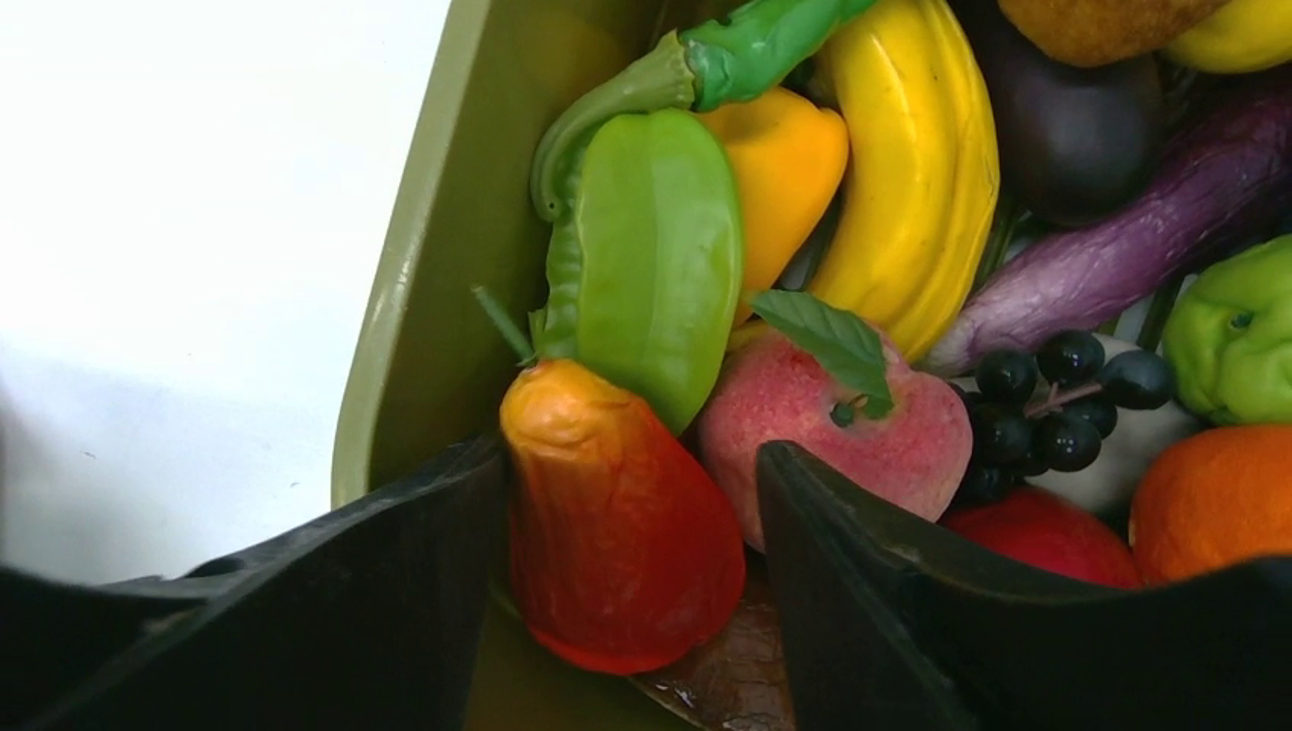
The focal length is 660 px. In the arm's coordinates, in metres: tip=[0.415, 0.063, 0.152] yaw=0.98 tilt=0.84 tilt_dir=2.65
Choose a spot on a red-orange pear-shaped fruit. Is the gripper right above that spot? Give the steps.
Red-orange pear-shaped fruit: at (610, 518)
Spot straight below the gripper: (629, 443)
Offset right in the image ~ -0.003 m
Offset up in the image ~ -0.014 m
Image right, in the arm's axes = (cos(yaw), sin(yaw)) = (cos(0.98), sin(0.98)) = (0.557, 0.830)
Image up, in the arm's axes = (-sin(yaw), cos(yaw)) = (-0.830, 0.557)
Move = offset right * image right + offset up * image up = -0.003 * (0.557, 0.830) + (-0.014) * (-0.830, 0.557) = (0.010, -0.010) m
Goal = tip + move = (0.415, 0.063) + (0.010, -0.010) = (0.425, 0.053) m
Distance to move = sqrt(0.010**2 + (-0.010)**2) = 0.014 m
Lined up (within 0.02 m)? 0.014 < 0.02, so yes
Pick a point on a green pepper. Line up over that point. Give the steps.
Green pepper: at (648, 259)
Spot straight below the gripper: (629, 443)
Offset right in the image ~ 0.003 m
Offset up in the image ~ 0.043 m
Image right, in the arm's axes = (cos(yaw), sin(yaw)) = (cos(0.98), sin(0.98)) = (0.557, 0.830)
Image up, in the arm's axes = (-sin(yaw), cos(yaw)) = (-0.830, 0.557)
Move = offset right * image right + offset up * image up = 0.003 * (0.557, 0.830) + 0.043 * (-0.830, 0.557) = (-0.034, 0.026) m
Goal = tip + move = (0.415, 0.063) + (-0.034, 0.026) = (0.381, 0.089) m
Distance to move = sqrt((-0.034)**2 + 0.026**2) = 0.043 m
Lined up to begin with (within 0.02 m)? 0.043 >= 0.02, so no
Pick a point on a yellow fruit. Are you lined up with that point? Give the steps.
Yellow fruit: at (913, 169)
Spot straight below the gripper: (629, 443)
Offset right in the image ~ 0.075 m
Offset up in the image ~ 0.073 m
Image right, in the arm's axes = (cos(yaw), sin(yaw)) = (cos(0.98), sin(0.98)) = (0.557, 0.830)
Image up, in the arm's axes = (-sin(yaw), cos(yaw)) = (-0.830, 0.557)
Move = offset right * image right + offset up * image up = 0.075 * (0.557, 0.830) + 0.073 * (-0.830, 0.557) = (-0.019, 0.103) m
Goal = tip + move = (0.415, 0.063) + (-0.019, 0.103) = (0.396, 0.166) m
Distance to move = sqrt((-0.019)**2 + 0.103**2) = 0.105 m
Lined up (within 0.02 m)? 0.105 >= 0.02, so no
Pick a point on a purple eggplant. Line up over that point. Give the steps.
Purple eggplant: at (1112, 252)
Spot straight below the gripper: (629, 443)
Offset right in the image ~ 0.146 m
Offset up in the image ~ 0.053 m
Image right, in the arm's axes = (cos(yaw), sin(yaw)) = (cos(0.98), sin(0.98)) = (0.557, 0.830)
Image up, in the arm's axes = (-sin(yaw), cos(yaw)) = (-0.830, 0.557)
Move = offset right * image right + offset up * image up = 0.146 * (0.557, 0.830) + 0.053 * (-0.830, 0.557) = (0.037, 0.151) m
Goal = tip + move = (0.415, 0.063) + (0.037, 0.151) = (0.452, 0.214) m
Distance to move = sqrt(0.037**2 + 0.151**2) = 0.155 m
Lined up to begin with (within 0.02 m)? 0.155 >= 0.02, so no
